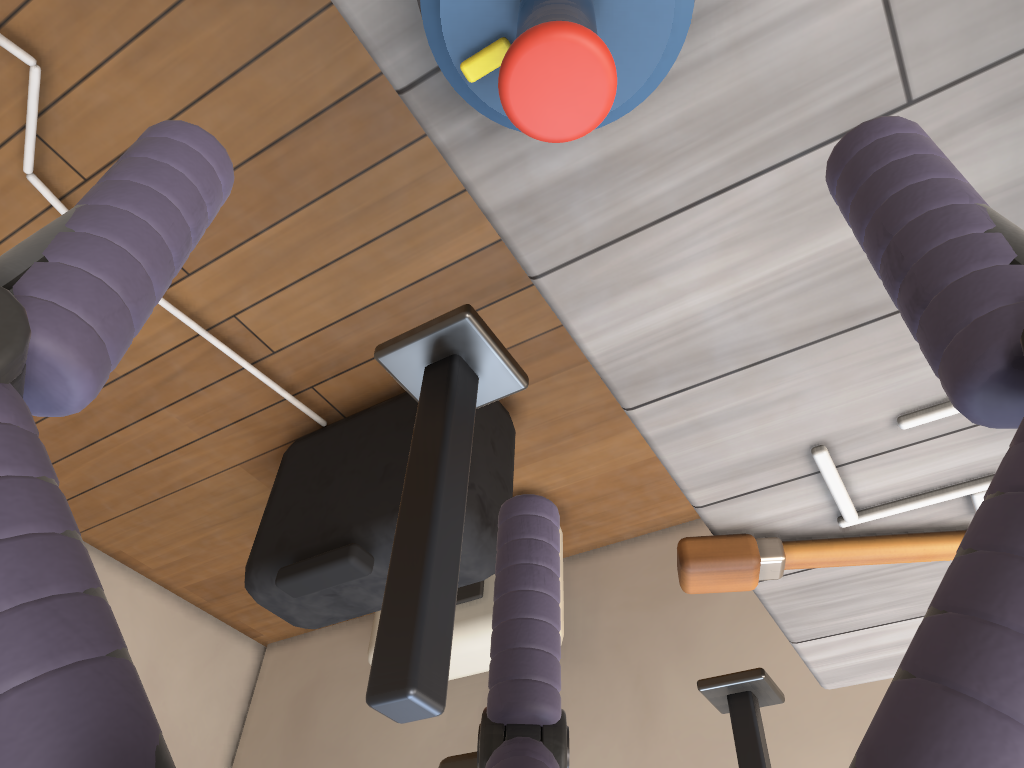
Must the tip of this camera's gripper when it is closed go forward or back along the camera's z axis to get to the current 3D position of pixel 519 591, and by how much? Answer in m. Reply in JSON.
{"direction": "forward", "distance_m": 0.018}

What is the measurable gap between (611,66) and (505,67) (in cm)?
2.9

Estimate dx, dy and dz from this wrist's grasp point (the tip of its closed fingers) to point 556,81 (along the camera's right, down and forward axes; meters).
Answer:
(0.010, -0.072, 0.077)

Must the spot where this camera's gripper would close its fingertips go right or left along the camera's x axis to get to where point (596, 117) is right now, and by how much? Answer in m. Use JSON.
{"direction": "right", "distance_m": 0.022}

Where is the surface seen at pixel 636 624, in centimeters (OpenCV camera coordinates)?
(29.1, 56.2, 172.0)

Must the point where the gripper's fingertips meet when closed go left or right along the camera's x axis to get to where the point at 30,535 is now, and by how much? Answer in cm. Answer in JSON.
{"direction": "left", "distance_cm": 4.3}

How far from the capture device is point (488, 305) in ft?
4.502

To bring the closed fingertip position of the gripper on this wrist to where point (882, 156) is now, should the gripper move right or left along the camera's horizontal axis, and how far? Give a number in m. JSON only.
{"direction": "right", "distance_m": 0.045}

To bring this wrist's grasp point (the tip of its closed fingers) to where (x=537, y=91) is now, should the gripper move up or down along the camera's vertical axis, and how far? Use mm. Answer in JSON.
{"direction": "up", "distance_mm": 70}

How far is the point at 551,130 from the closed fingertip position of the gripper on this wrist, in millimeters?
107

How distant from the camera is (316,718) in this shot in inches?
81.30

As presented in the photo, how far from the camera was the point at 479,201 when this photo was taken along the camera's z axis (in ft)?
1.224

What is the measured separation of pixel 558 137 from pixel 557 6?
40 mm

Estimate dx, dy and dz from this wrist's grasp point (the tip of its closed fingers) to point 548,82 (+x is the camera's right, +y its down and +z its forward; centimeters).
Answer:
(0.8, -7.2, 7.7)

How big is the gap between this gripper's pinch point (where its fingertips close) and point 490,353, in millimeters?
302

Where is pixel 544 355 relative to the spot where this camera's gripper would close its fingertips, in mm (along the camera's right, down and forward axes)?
(62, -43, 1326)

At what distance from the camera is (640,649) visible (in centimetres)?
167.5

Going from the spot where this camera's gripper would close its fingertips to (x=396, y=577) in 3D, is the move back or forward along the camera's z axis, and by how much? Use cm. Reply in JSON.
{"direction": "forward", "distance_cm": 20.6}

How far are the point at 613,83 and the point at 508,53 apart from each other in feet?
0.100

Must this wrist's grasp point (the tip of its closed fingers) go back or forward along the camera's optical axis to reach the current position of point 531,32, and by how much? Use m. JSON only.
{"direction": "forward", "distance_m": 0.071}
